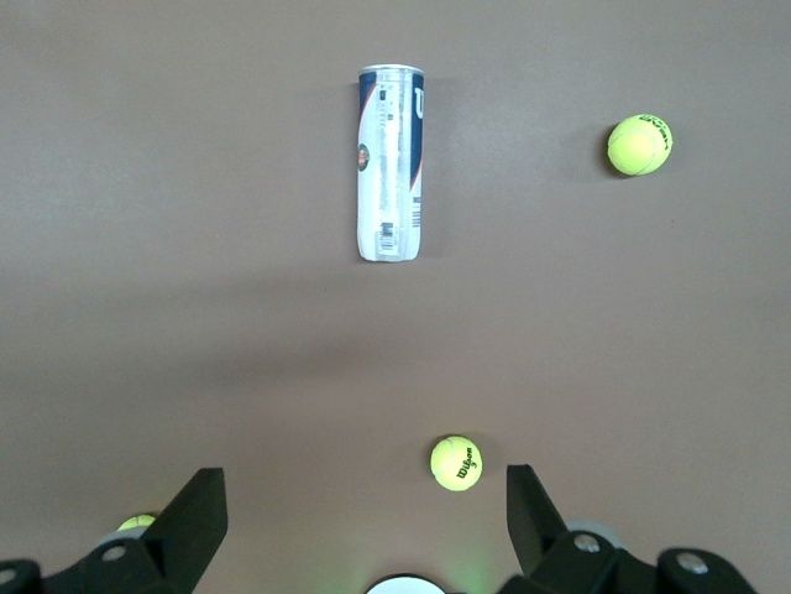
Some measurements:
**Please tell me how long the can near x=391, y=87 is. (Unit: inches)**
8.2 inches

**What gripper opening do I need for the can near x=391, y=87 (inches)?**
2.9 inches

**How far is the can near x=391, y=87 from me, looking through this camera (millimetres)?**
505 millimetres

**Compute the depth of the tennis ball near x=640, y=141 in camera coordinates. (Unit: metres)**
0.525 metres

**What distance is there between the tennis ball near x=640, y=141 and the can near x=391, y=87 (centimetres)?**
28.1 centimetres

